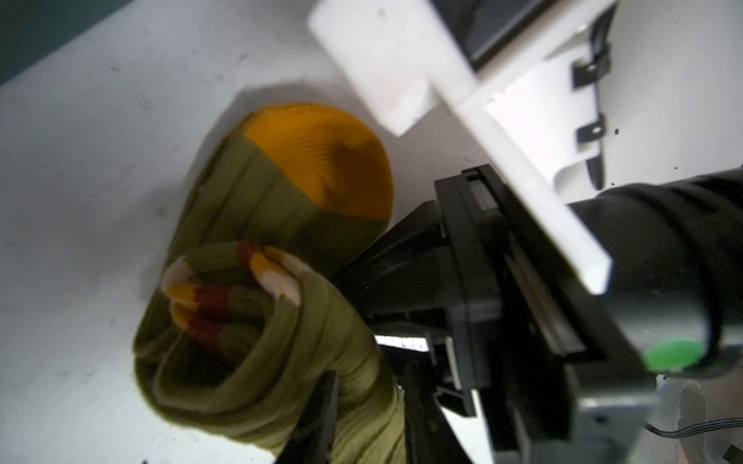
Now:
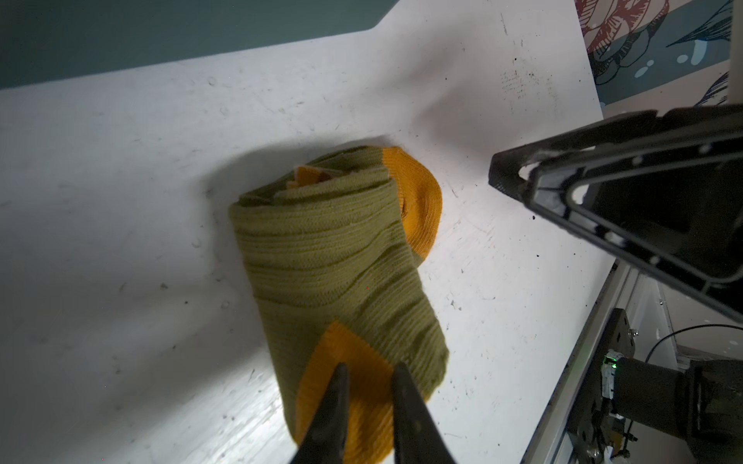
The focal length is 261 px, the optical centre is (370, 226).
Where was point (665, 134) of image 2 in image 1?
moved
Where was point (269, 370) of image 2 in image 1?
hidden
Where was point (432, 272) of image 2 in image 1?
hidden
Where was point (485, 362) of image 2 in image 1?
hidden
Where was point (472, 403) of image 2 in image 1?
hidden
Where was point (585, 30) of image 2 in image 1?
out of view
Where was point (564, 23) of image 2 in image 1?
out of view
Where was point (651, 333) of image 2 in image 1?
out of view
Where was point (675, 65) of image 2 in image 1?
out of view
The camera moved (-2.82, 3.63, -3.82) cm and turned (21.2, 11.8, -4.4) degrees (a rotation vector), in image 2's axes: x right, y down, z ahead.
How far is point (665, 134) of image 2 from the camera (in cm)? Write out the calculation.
In image 1: it moved, so can't triangulate
Depth by eye ≈ 8.7 cm
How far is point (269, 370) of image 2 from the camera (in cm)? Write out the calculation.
In image 1: hidden, so can't triangulate
Depth by eye ≈ 12.7 cm
